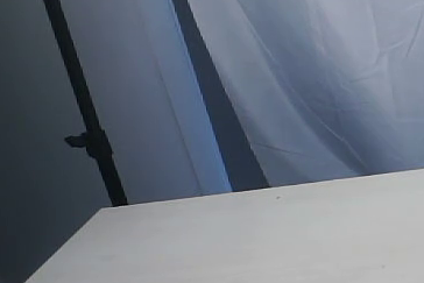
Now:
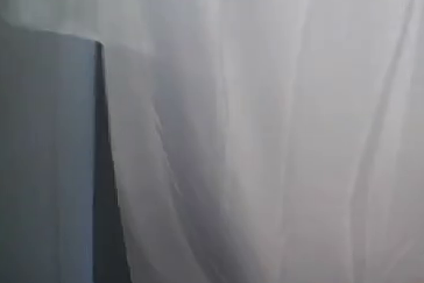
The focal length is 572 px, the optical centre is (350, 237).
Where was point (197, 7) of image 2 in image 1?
out of view
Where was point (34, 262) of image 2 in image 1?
[176, 185]
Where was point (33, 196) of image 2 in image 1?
[155, 120]
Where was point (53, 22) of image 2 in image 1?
out of view
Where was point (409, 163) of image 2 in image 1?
out of view
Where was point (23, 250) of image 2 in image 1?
[164, 176]
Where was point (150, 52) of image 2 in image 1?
out of view
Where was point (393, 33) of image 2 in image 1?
out of view
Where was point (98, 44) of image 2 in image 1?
out of view
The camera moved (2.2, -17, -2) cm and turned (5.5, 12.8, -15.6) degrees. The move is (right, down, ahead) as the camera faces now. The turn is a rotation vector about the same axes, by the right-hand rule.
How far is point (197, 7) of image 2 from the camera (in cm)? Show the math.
Match in image 1: out of view, so can't triangulate
Depth by eye ≈ 72.4 cm
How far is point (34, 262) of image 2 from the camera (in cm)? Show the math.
Match in image 1: (176, 185)
Lens distortion: small
With the camera's turn undone = (176, 185) rotated by (-5.5, -12.8, 15.6) degrees = (43, 170)
Shift in y = 170 - 262 = -92 px
Pixels from centre = 170 - 237 = -67 px
Depth = (focal length * move down - pixels from centre * move ahead) / shift = (572 * (-17) - (-67) * (-2)) / (-92) = (-9724 - 134) / (-92) = -9858 / (-92) = 107.2 cm
